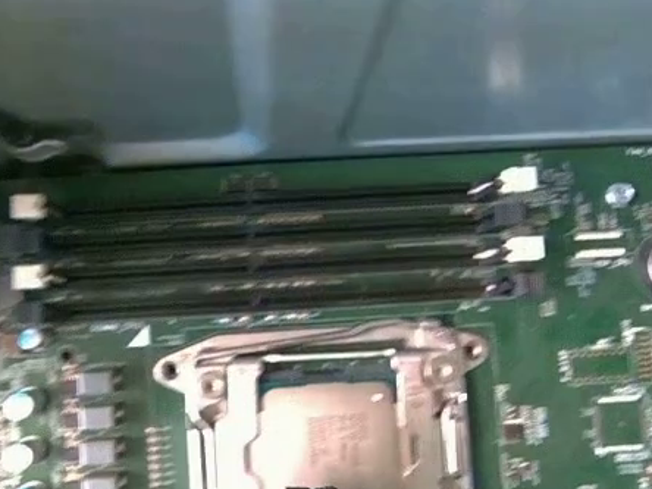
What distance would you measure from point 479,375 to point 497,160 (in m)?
0.068

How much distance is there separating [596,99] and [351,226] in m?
0.075

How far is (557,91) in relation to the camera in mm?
154

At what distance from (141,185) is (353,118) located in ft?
0.231

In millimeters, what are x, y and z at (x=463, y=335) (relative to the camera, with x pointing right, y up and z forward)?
(42, -28, 183)

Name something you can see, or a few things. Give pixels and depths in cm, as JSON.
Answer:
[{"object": "cpu", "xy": [323, 438], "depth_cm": 16.7}]

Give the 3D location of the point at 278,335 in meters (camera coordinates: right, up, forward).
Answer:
(-0.015, -0.028, 0.176)

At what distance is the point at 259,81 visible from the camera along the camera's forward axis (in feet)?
0.438

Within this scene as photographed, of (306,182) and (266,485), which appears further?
(306,182)

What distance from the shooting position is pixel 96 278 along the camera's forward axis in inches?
6.84

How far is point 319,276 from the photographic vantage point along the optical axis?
0.591ft

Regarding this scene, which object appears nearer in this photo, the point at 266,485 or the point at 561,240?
the point at 266,485

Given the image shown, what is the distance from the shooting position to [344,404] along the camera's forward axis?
0.555 feet

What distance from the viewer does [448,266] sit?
7.23 inches

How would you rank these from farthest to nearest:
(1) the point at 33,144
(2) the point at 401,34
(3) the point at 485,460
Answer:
(3) the point at 485,460, (1) the point at 33,144, (2) the point at 401,34

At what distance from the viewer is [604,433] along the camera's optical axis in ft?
0.604

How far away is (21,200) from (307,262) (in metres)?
0.085

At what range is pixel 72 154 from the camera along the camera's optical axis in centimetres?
17.1
